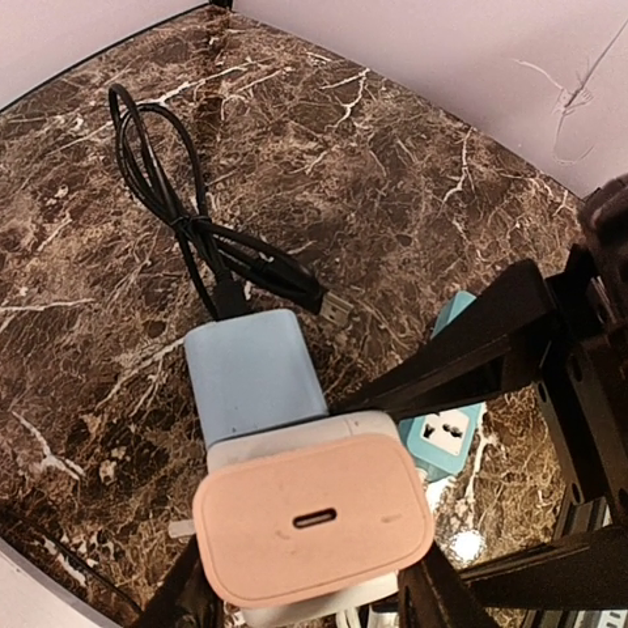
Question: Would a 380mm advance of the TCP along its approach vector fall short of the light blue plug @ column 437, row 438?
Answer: No

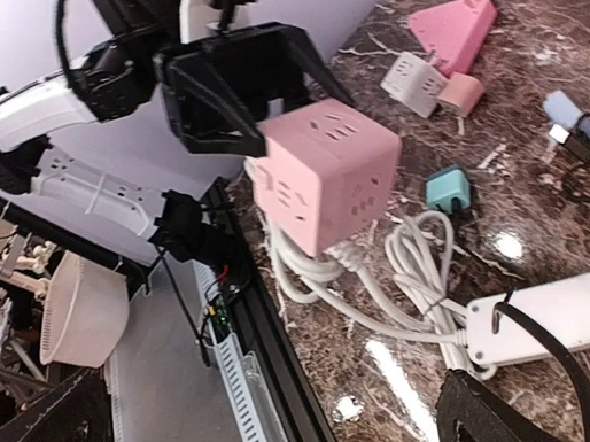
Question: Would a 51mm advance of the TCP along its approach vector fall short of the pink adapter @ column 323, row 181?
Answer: Yes

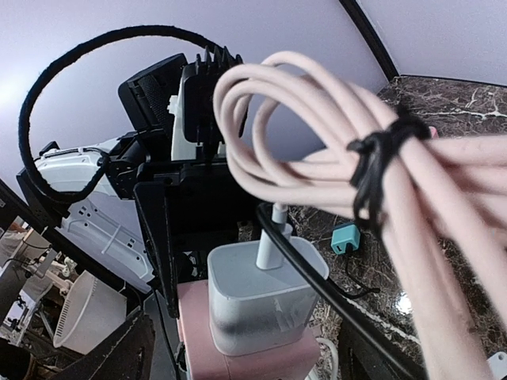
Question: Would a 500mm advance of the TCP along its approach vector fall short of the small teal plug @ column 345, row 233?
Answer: No

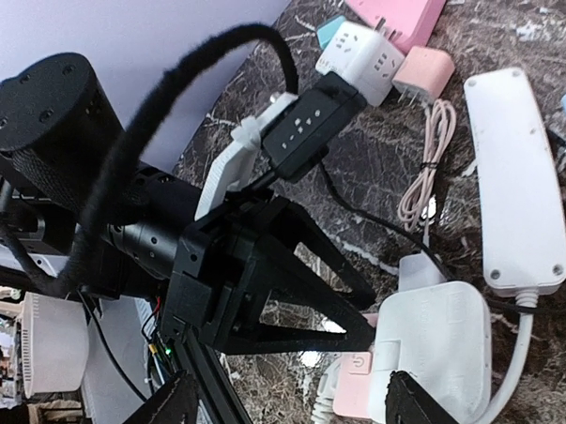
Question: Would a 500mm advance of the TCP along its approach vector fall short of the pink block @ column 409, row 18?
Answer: No

